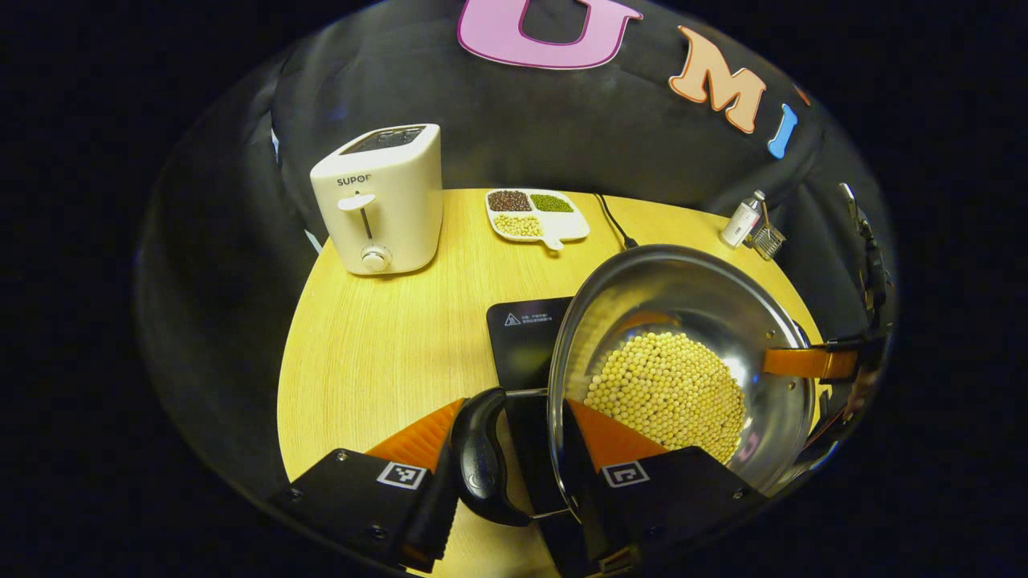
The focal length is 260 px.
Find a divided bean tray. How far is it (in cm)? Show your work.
Position in the image: (536, 215)
Opposite edges: (485, 205), (590, 229)
Size in pixels = √((590 − 485)² + (229 − 205)²) = 108 px
Actual size ≈ 16.1 cm
Distance from the camera = focal length × actual size / size in pixels = 260 × 16.1 / 108 = 38.8 cm
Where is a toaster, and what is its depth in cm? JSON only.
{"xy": [384, 201], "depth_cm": 19.0}
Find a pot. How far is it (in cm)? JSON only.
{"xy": [643, 276], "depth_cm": 17.2}
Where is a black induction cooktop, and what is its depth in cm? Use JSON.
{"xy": [526, 332], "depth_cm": 20.2}
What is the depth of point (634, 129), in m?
0.348
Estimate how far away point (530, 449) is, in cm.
14.2
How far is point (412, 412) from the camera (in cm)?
18.0
